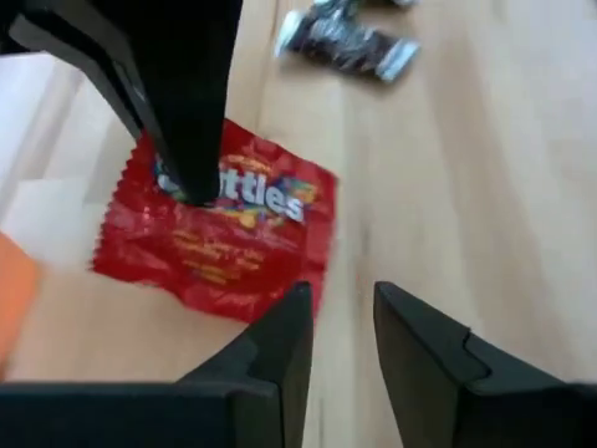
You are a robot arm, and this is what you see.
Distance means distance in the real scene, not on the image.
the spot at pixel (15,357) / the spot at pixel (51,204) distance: 3.1 in
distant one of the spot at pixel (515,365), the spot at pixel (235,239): the spot at pixel (235,239)
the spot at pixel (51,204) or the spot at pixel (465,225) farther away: the spot at pixel (51,204)
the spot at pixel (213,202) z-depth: 5.7 in
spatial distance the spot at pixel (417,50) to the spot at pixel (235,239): 6.0 in
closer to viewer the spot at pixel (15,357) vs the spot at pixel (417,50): the spot at pixel (15,357)
